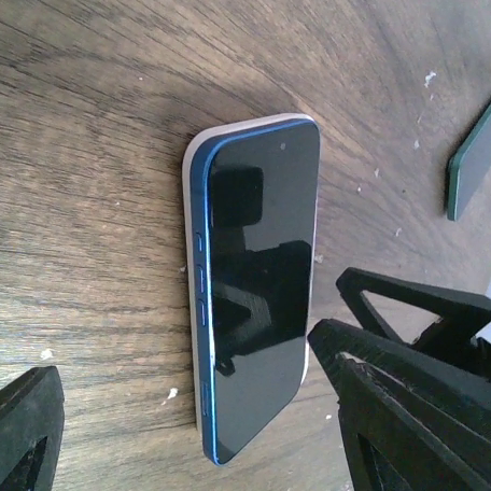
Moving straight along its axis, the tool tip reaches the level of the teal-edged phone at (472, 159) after 31.0 cm.
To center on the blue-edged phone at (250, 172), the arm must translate right.
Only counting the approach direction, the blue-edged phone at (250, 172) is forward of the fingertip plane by 7.4 cm.
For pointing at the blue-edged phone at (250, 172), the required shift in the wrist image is up.
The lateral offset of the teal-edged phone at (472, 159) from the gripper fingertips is 25.4 cm right.
